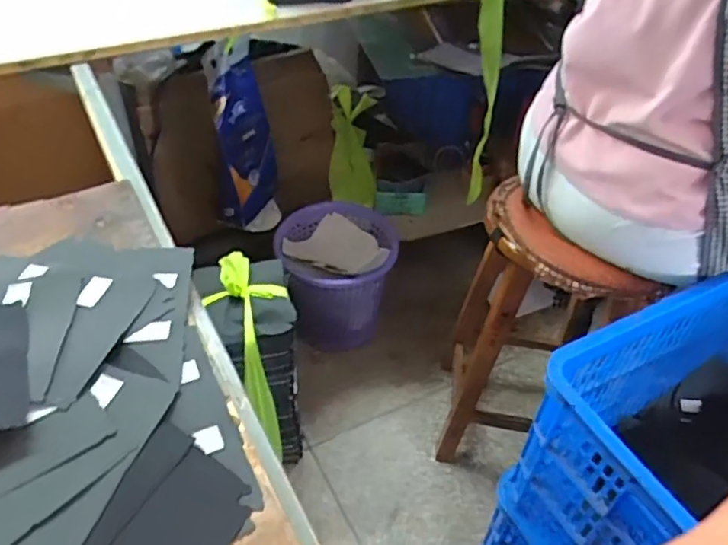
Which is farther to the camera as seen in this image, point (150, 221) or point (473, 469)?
point (473, 469)

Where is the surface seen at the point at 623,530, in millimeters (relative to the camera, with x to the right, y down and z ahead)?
(294, 294, 699)

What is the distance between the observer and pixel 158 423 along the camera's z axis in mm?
451

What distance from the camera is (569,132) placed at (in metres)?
0.821

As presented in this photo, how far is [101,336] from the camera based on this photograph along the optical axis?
0.518 metres

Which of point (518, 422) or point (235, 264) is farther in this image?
point (518, 422)

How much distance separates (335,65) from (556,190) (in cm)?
175.6

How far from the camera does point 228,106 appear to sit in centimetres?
135.1

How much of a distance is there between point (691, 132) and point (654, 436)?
518mm

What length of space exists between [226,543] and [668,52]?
675 mm

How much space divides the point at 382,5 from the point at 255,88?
1.570 ft

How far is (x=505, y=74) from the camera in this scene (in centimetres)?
141.9

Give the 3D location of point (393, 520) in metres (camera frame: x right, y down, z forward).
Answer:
(0.059, 0.501, 1.221)

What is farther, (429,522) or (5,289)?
(429,522)

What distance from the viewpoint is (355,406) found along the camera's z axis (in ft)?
4.628

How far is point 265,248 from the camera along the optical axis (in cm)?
154.8

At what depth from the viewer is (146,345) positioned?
0.510 m

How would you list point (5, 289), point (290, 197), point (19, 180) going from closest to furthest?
point (5, 289)
point (19, 180)
point (290, 197)

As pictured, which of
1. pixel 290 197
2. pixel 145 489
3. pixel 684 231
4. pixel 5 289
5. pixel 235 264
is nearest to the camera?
pixel 145 489

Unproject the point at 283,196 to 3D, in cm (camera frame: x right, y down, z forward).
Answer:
(-24.5, -22.9, 180.6)

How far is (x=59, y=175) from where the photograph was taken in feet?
4.067

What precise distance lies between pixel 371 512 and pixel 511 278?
0.595 meters

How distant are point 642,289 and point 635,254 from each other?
0.067 metres
